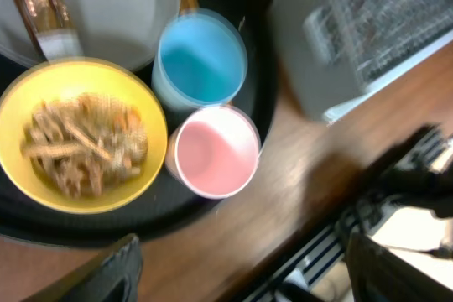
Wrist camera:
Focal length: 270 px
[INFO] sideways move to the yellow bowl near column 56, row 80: Left 155 mm.
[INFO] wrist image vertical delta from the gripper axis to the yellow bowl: Up 27 mm.
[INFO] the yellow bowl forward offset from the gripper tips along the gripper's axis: 153 mm.
